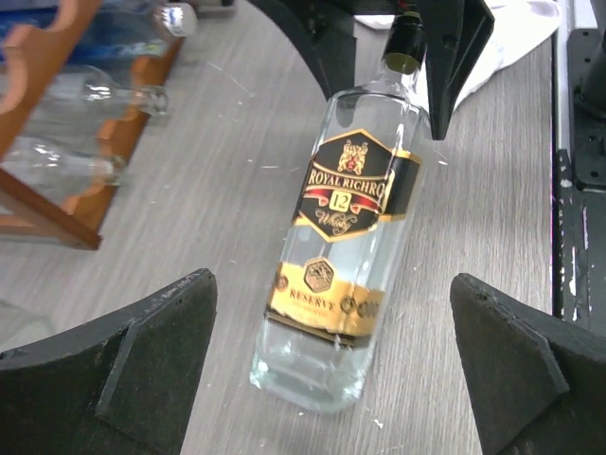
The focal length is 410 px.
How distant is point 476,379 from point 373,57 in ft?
1.400

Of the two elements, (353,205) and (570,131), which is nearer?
(353,205)

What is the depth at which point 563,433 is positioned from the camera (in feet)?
0.228

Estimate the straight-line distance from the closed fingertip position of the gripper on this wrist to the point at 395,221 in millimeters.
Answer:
104

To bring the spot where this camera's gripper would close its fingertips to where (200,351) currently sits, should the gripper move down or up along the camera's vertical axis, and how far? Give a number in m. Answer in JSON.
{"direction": "down", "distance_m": 0.021}

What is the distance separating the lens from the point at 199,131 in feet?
1.540

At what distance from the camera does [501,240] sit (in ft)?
1.081

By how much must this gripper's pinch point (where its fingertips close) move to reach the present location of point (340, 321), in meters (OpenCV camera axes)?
(0.011, 0.035, 0.082)

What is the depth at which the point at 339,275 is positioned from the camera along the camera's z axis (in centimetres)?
23.5

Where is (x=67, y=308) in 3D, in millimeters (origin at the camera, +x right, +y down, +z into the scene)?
(-216, 75, 395)

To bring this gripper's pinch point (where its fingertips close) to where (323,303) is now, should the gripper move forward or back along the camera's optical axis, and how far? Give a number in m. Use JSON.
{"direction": "forward", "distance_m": 0.086}

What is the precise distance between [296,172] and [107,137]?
0.660 ft

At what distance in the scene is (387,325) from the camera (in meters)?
0.319

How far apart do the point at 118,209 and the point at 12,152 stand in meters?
0.106

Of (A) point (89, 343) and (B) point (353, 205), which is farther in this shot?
(B) point (353, 205)

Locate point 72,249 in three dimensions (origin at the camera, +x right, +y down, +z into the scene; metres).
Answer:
(-0.229, 0.022, 0.428)

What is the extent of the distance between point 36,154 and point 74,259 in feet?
0.355

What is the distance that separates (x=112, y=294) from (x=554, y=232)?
39.5cm

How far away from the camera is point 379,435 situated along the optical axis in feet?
0.930

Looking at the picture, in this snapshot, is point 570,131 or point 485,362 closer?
point 485,362

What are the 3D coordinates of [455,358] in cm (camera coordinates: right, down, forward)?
(11.4, 9.8, 29.5)

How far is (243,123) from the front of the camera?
46.0cm

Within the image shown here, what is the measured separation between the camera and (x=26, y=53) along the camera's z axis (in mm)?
351

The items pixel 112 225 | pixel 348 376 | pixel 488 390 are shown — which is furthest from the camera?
pixel 112 225

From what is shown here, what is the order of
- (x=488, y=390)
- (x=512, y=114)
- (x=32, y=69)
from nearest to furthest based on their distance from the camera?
(x=488, y=390) < (x=32, y=69) < (x=512, y=114)

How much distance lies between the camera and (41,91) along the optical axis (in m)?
0.364

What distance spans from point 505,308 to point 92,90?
48.4 centimetres
